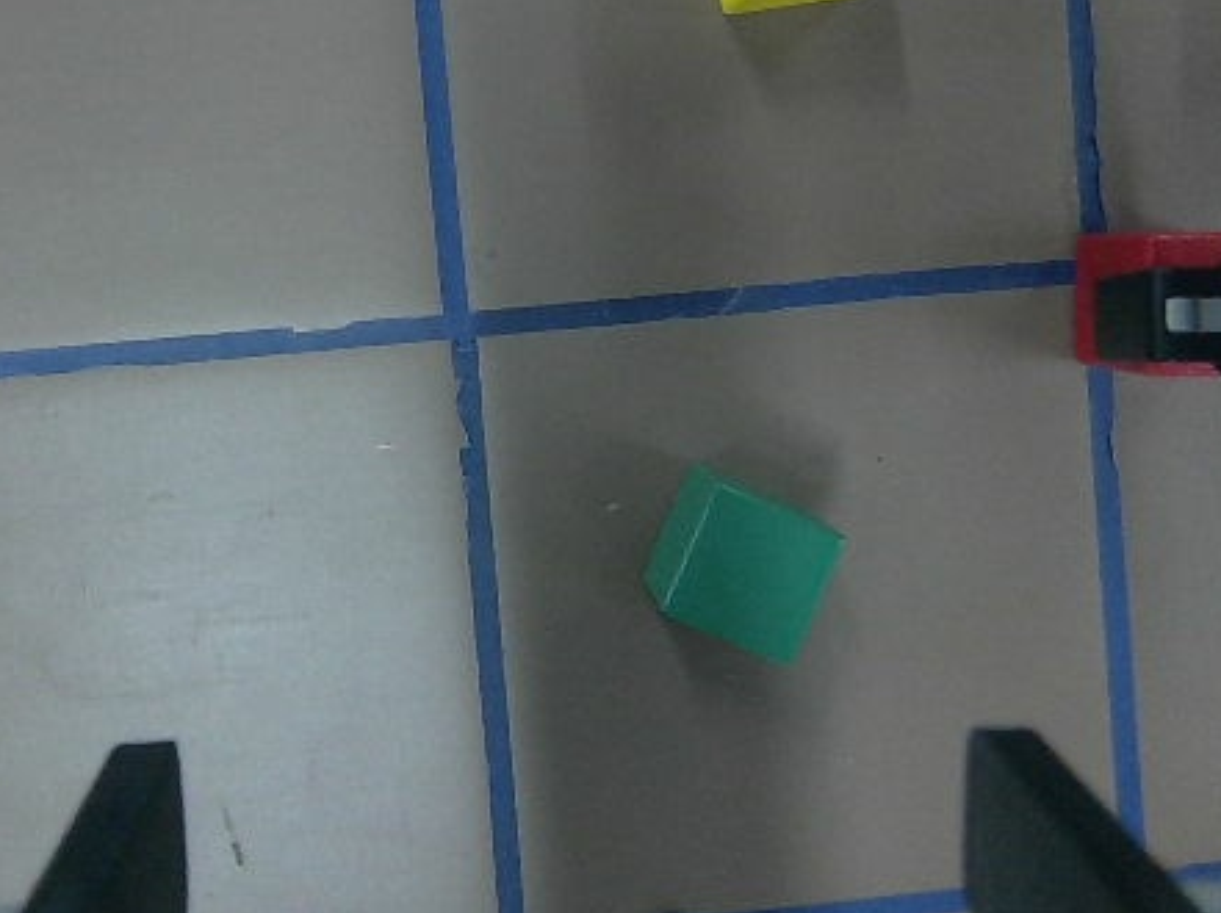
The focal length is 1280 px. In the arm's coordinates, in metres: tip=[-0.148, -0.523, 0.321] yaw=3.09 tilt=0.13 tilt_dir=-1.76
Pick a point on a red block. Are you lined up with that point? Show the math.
Red block: at (1106, 255)
Where the gripper would land: (491, 467)
Error right in the image ≈ 0.224 m
Error up in the image ≈ 0.074 m
Image right, in the arm's axes = (cos(yaw), sin(yaw)) = (cos(3.09), sin(3.09)) = (-0.999, 0.052)
Image up, in the arm's axes = (-sin(yaw), cos(yaw)) = (-0.052, -0.999)
Move = error right × image right + error up × image up = 0.224 × (-0.999, 0.052) + 0.074 × (-0.052, -0.999) = (-0.228, -0.062) m
Goal = tip + move = (-0.148, -0.523) + (-0.228, -0.062) = (-0.376, -0.585) m
Distance to move = √((-0.228)² + (-0.062)²) = 0.236 m
Lined up (within 0.02 m)? 0.236 ≥ 0.02, so no
